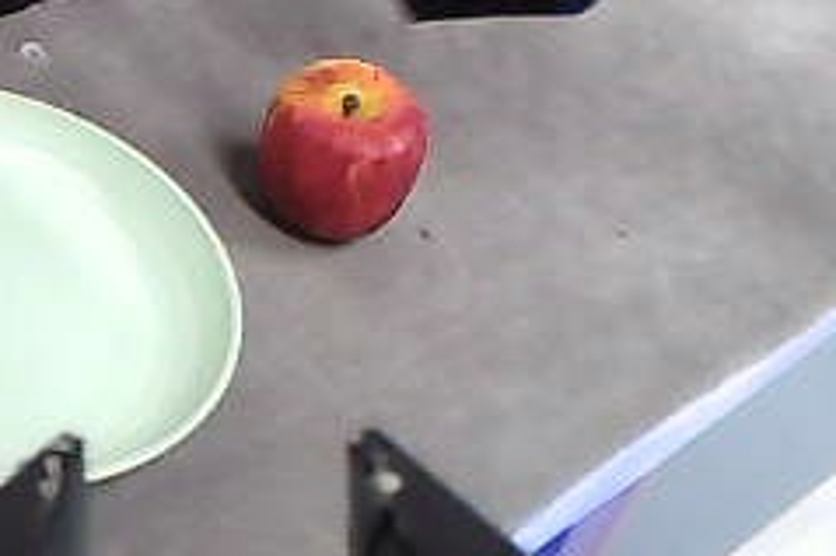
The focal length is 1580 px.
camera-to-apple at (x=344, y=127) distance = 647mm
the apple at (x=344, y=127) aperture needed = 67mm
